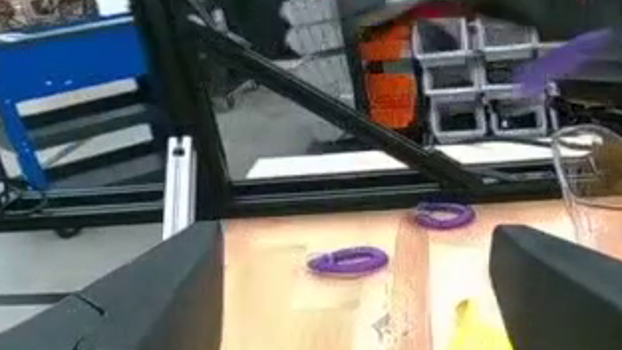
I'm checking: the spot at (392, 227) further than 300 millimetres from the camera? yep
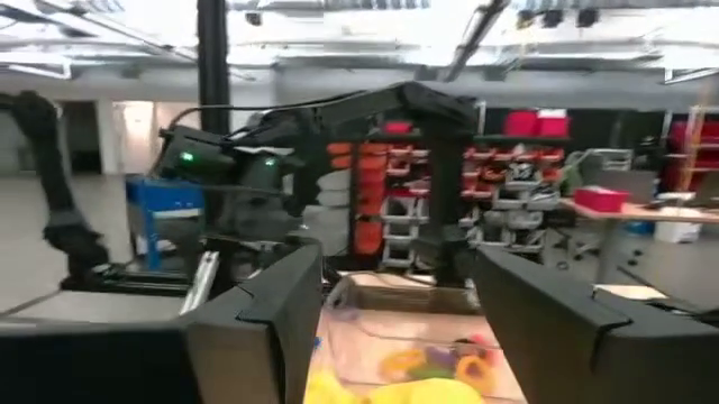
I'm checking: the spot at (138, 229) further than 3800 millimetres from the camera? nope
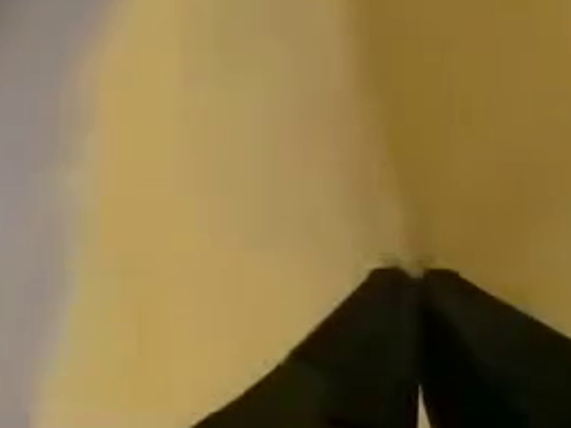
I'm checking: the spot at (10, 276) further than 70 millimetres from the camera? yep
